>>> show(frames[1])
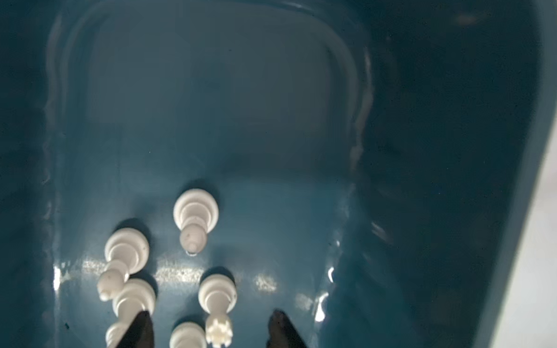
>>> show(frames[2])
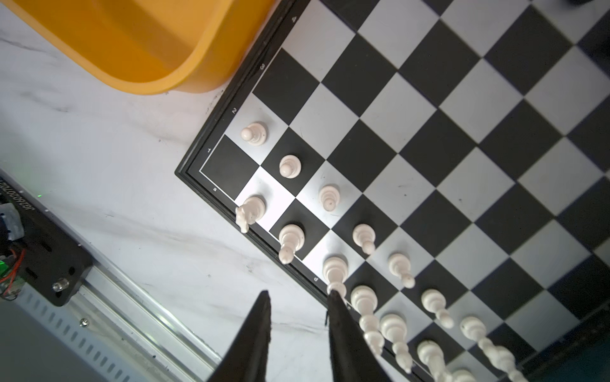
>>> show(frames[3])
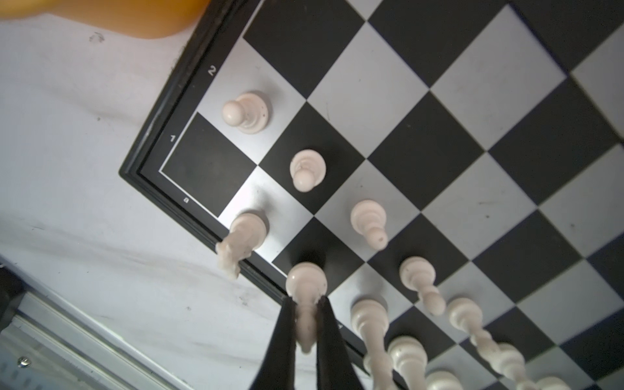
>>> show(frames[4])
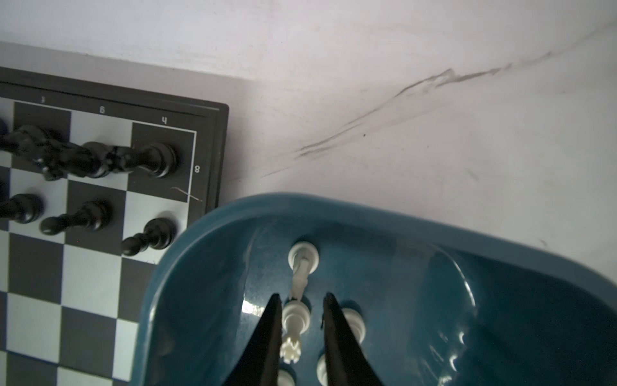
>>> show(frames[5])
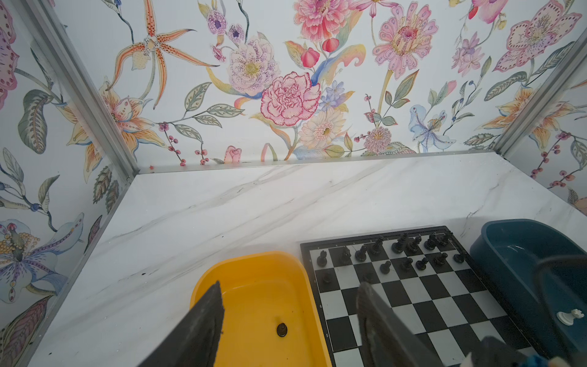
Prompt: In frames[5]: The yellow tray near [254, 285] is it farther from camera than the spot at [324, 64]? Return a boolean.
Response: False

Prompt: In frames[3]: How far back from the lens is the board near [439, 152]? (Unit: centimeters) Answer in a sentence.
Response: The range from the camera to the board near [439, 152] is 9.5 centimeters.

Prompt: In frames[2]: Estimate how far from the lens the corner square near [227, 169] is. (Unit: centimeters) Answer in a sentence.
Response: Measured from the camera, the corner square near [227, 169] is 16.8 centimeters away.

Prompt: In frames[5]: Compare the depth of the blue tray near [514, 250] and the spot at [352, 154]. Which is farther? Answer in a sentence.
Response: Of the blue tray near [514, 250] and the spot at [352, 154], the one sitting further away is the spot at [352, 154].

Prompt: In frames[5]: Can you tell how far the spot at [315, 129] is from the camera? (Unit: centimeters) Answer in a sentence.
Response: Along the camera's viewing axis, the spot at [315, 129] is 60.3 centimeters out.

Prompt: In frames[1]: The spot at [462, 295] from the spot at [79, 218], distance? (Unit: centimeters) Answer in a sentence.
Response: The real-world distance between the spot at [462, 295] and the spot at [79, 218] is approximately 14.3 centimeters.

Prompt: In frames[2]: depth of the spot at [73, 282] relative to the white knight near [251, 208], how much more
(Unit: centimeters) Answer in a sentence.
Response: The depth of the spot at [73, 282] exceeds that of the white knight near [251, 208] by 6.8 centimeters.

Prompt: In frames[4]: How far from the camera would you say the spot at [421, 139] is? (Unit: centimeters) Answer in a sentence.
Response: In camera coordinates, the spot at [421, 139] has a depth of 12.2 centimeters.

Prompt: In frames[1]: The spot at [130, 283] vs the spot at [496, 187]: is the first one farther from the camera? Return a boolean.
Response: True

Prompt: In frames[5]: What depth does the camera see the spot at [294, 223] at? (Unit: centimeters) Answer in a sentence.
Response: The distance from the camera to the spot at [294, 223] is 45.3 centimeters.

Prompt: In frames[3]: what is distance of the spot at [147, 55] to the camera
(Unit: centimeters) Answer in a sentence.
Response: The estimated depth of the spot at [147, 55] from the camera is 11.4 centimeters.

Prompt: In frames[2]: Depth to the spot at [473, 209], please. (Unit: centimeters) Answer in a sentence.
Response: The distance between the camera and the spot at [473, 209] comes out to 15.0 centimeters.

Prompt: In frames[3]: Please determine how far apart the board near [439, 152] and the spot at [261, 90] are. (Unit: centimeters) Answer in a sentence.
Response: The distance of the board near [439, 152] from the spot at [261, 90] is about 8.2 centimeters.

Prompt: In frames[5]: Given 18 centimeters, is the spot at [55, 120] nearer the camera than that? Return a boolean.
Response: False

